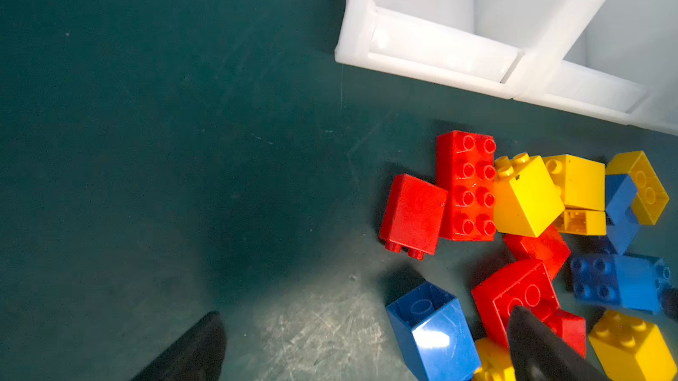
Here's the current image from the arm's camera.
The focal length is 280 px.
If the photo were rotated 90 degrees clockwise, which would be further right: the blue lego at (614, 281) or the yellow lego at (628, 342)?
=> the blue lego
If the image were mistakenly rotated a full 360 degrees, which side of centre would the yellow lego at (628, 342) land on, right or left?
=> right
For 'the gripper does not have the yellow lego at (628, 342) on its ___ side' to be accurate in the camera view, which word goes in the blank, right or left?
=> left
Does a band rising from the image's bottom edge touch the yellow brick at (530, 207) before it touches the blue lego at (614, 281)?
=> no
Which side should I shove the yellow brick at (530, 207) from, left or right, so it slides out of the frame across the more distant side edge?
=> right
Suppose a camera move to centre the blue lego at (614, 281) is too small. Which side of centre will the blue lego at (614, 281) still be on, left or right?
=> right
